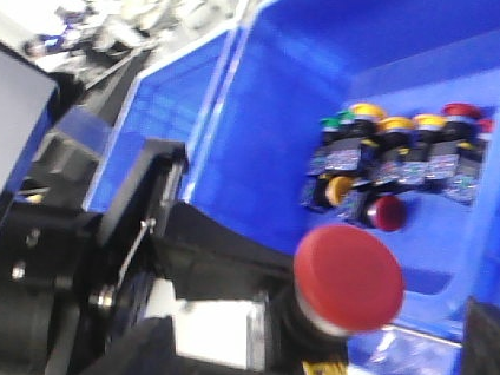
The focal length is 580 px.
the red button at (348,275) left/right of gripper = Right
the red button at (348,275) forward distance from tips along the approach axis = 2 inches
